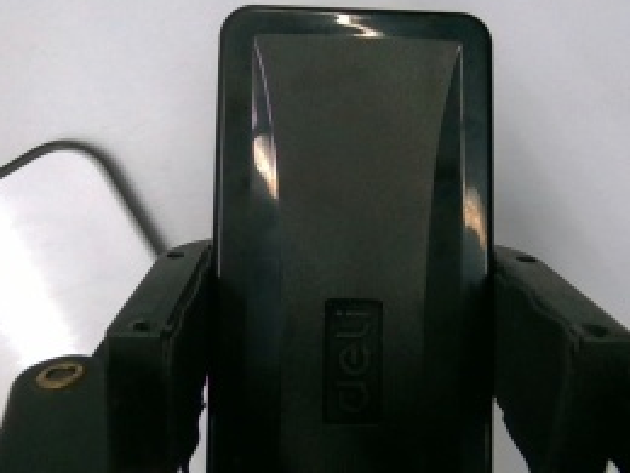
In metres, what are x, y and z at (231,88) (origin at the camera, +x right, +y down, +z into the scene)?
(-0.014, -0.024, 0.084)

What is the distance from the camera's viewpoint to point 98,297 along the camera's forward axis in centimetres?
16.9

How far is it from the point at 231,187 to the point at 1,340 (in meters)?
0.128

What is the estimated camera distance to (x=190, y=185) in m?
0.179

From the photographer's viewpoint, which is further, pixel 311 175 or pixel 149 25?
pixel 149 25

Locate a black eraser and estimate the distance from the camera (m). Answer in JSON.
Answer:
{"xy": [352, 251], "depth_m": 0.082}

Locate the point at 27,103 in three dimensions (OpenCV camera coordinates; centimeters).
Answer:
(-10.3, -4.8, 18.3)

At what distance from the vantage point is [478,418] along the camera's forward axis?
3.16 inches

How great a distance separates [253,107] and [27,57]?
0.146 meters

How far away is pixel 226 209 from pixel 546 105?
15.1cm

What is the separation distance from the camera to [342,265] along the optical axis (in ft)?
0.268

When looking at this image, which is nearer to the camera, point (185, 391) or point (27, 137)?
point (185, 391)

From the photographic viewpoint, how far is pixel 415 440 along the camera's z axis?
79 millimetres

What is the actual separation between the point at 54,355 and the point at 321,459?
12.2cm

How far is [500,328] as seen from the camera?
0.266 ft

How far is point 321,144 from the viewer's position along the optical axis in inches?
3.28

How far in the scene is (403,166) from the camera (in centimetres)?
8.4
